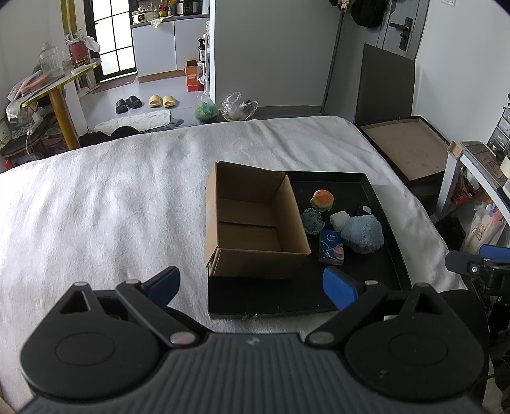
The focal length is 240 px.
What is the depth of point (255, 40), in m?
1.212
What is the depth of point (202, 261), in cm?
41.2
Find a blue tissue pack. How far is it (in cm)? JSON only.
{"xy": [331, 247], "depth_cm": 42.0}
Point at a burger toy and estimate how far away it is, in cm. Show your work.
Pixel: (323, 200)
Edges: (312, 195), (332, 205)
Size in pixels = √((332 − 312)² + (205 − 195)²) = 22 px
Actual size ≈ 4.7 cm
Distance = focal length × actual size / size in pixels = 240 × 4.7 / 22 = 51.3 cm
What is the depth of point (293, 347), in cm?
5.5
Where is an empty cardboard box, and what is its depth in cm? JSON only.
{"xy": [255, 223], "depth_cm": 44.5}
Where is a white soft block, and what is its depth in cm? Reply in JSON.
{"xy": [339, 220], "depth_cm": 45.7}
